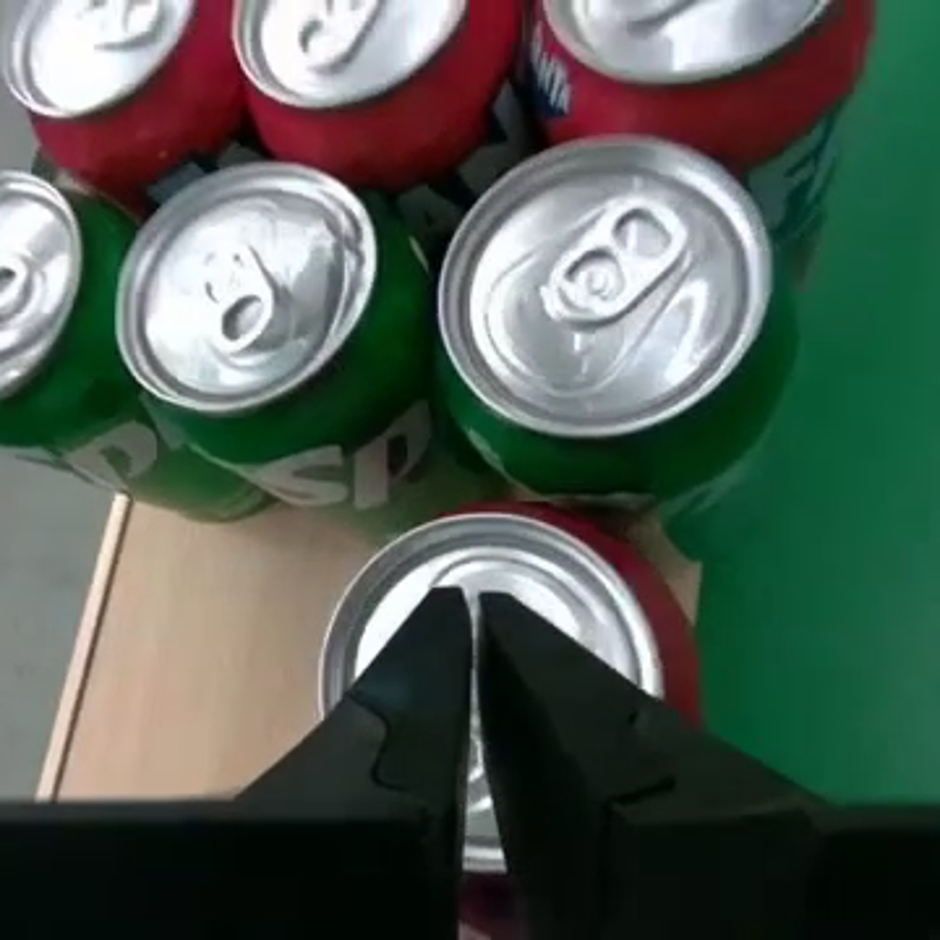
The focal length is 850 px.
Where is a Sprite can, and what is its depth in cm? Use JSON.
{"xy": [614, 314], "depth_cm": 13.0}
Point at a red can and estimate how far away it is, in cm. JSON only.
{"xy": [377, 74], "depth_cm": 15.7}
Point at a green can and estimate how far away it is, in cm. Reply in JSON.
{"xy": [6, 265], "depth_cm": 16.8}
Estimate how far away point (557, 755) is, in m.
0.068
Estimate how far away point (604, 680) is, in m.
0.078
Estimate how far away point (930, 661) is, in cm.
24.6
